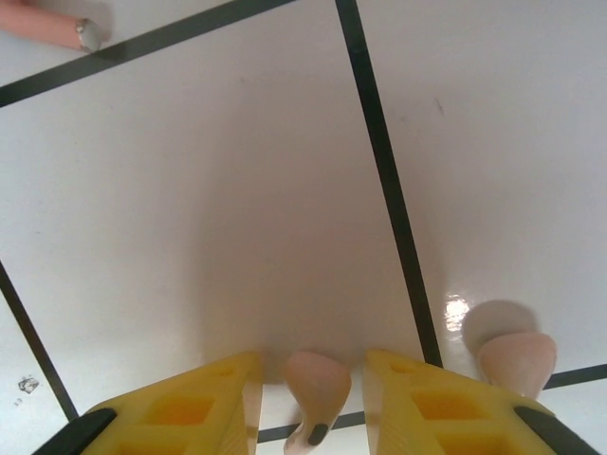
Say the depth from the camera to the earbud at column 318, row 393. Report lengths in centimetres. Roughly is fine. about 9 cm
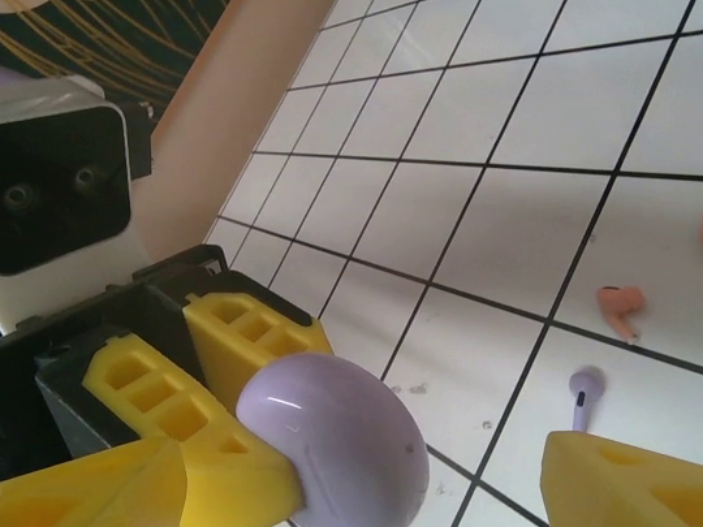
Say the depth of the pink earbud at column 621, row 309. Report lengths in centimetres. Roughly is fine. about 27 cm
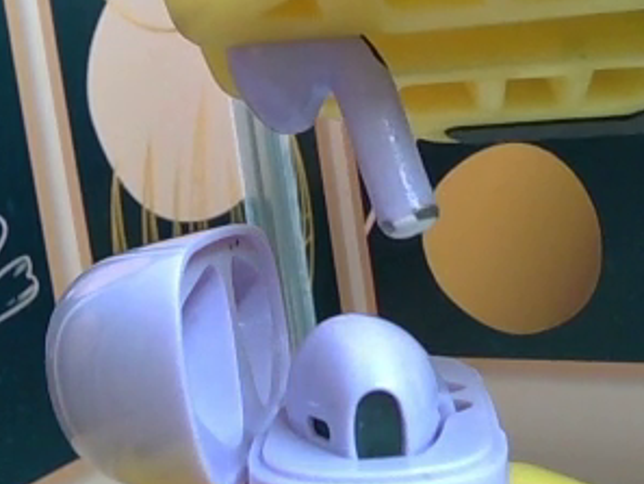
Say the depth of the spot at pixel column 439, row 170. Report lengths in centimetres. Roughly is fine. about 82 cm
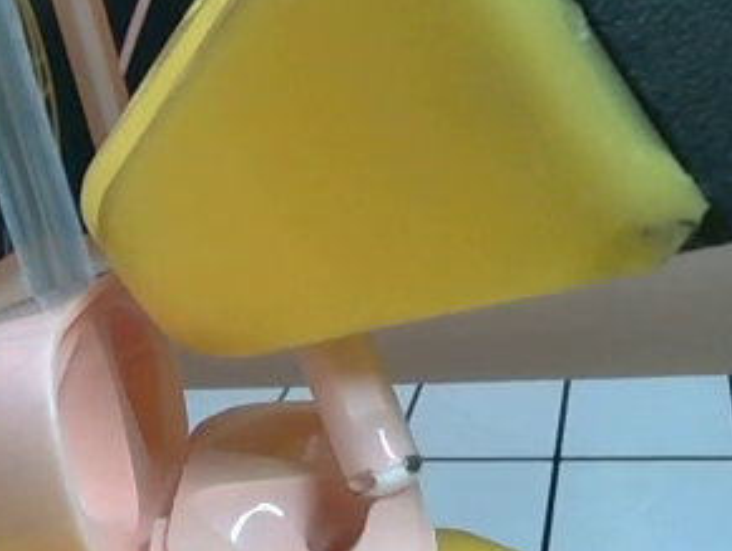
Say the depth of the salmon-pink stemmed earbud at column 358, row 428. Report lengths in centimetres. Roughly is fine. about 8 cm
